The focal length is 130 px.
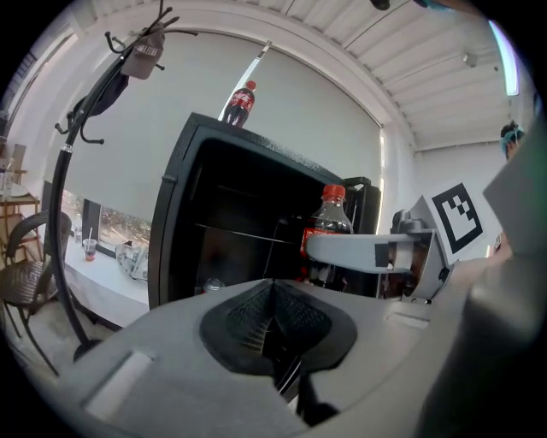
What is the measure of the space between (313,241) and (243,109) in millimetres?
329

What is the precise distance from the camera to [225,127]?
0.166 metres

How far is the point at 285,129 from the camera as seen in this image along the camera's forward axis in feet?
2.657

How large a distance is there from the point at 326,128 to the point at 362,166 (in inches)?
21.64

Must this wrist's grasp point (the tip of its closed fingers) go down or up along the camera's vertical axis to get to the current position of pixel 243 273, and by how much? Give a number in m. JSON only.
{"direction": "down", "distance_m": 0.187}

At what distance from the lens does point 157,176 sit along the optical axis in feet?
1.841

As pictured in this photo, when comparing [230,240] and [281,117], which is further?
[281,117]

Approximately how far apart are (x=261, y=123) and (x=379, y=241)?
93.7cm

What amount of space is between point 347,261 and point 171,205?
0.698 feet

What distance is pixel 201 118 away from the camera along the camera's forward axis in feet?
0.496

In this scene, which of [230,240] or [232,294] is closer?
[232,294]

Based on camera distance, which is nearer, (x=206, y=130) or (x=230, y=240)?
(x=206, y=130)

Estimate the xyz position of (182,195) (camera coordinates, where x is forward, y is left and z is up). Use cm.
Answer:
(15.2, 12.3, 2.8)

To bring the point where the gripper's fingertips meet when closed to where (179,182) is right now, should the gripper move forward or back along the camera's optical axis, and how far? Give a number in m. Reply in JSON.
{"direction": "forward", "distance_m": 0.039}

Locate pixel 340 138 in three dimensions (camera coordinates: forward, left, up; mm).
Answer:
(1001, -617, 717)

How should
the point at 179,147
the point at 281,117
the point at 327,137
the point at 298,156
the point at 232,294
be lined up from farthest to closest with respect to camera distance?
the point at 327,137 → the point at 281,117 → the point at 298,156 → the point at 179,147 → the point at 232,294

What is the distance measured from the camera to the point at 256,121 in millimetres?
740

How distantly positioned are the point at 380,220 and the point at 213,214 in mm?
1636

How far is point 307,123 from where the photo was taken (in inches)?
34.30

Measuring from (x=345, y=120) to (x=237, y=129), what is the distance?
4.729 ft

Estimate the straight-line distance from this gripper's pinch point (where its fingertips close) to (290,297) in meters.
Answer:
0.027

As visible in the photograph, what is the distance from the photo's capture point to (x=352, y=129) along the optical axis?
3.501 ft

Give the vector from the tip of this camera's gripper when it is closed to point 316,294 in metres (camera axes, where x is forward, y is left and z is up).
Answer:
(-0.031, -0.022, -0.001)

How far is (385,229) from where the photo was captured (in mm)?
1161

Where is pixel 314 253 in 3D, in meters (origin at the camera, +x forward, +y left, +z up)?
(0.119, -0.040, -0.036)

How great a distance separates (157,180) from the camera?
56.3cm

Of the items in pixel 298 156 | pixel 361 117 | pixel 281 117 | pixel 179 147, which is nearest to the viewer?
pixel 179 147
